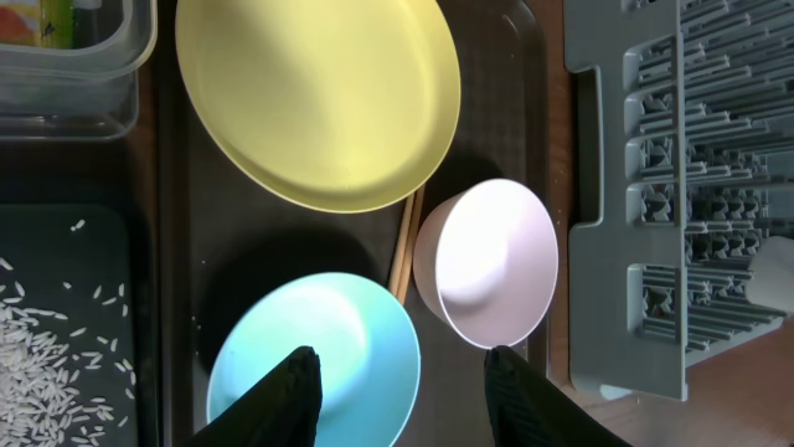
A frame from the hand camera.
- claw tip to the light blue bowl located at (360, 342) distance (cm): 19
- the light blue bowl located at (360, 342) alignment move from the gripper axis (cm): 3 to the left, 12 down
